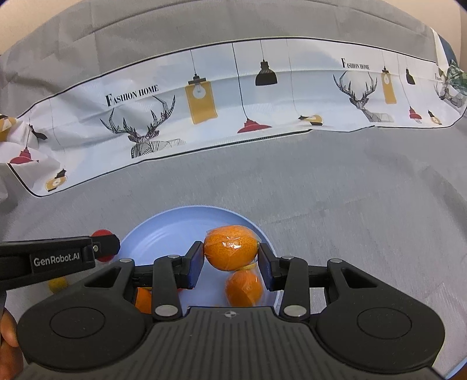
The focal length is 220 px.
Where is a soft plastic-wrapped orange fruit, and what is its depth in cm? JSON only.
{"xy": [231, 247], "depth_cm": 13.1}
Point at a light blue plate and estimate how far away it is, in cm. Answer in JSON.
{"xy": [171, 231], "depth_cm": 27.6}
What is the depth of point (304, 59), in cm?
45.6
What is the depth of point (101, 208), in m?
0.322
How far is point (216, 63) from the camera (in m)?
0.437
